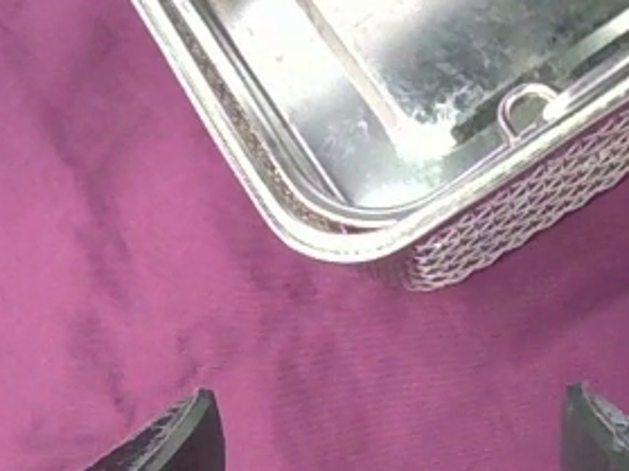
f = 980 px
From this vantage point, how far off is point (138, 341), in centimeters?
31cm
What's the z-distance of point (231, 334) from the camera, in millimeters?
298mm
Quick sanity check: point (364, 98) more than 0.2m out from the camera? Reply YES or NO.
YES
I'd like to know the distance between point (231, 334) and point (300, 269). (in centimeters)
3cm
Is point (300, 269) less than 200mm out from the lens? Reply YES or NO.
NO
